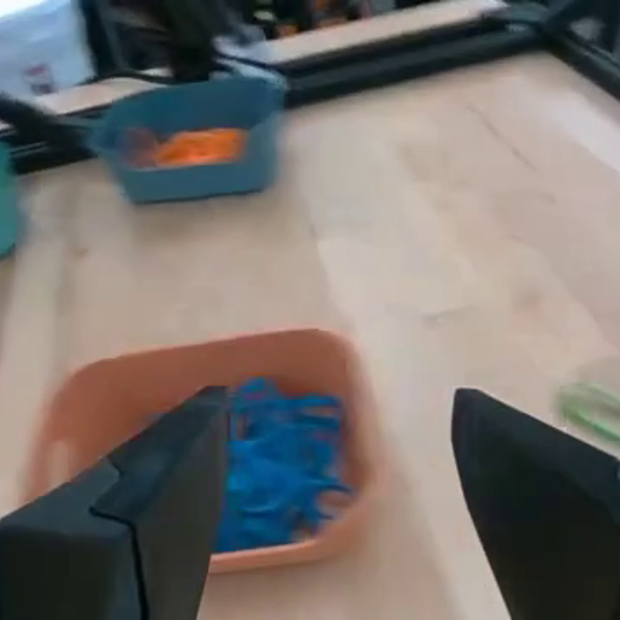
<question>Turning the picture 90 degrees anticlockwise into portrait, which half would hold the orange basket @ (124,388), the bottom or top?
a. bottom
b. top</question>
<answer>a</answer>
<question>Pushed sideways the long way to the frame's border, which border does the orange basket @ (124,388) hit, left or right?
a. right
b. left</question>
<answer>a</answer>
